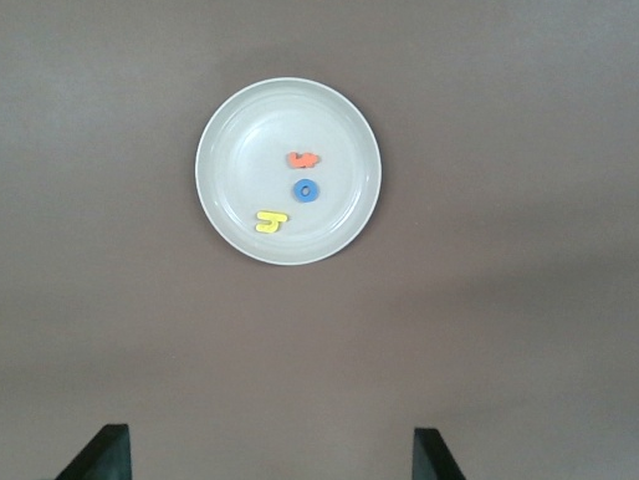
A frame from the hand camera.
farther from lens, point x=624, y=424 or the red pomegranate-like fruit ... Not in view.
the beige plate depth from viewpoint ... 0.528 m.
